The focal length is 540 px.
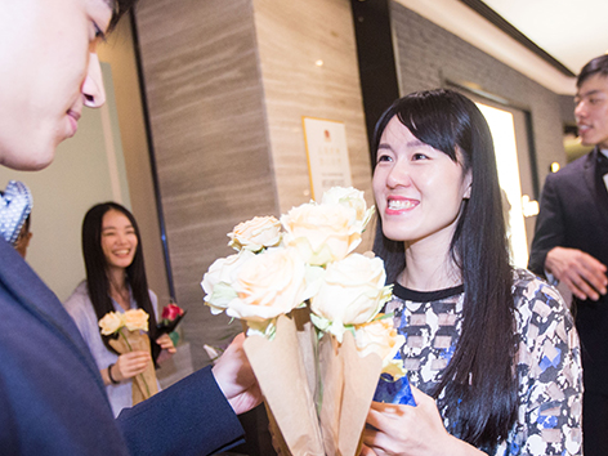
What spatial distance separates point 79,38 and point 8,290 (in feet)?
1.04

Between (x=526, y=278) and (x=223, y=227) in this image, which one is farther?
(x=223, y=227)

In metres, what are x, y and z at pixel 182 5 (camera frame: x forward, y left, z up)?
(3.83, 0.79, 1.47)

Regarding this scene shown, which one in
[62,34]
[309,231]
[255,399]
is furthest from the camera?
[255,399]

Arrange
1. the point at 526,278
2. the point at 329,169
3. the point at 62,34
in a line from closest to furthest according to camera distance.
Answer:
the point at 62,34
the point at 526,278
the point at 329,169

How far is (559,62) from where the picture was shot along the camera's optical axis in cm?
780

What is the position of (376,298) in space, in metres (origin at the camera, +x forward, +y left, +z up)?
(0.76, -0.11, -0.10)

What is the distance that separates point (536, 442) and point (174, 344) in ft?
9.24

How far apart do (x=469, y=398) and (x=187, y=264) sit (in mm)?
2917

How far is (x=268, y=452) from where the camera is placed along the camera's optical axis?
240 cm

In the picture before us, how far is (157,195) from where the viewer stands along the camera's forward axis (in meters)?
4.07

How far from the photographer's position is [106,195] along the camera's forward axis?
376cm

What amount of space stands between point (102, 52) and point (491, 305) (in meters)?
3.58

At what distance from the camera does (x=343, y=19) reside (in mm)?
4378

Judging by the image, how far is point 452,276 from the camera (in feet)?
4.88

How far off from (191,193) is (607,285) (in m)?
2.70

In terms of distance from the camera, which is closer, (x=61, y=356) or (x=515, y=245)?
(x=61, y=356)

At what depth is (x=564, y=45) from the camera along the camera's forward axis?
7.07 m

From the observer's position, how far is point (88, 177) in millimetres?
3660

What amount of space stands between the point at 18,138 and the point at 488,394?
41.7 inches

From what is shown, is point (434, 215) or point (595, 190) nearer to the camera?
point (434, 215)

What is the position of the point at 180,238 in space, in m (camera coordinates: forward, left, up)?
(3.92, 0.85, -0.09)

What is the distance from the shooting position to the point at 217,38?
3634 mm
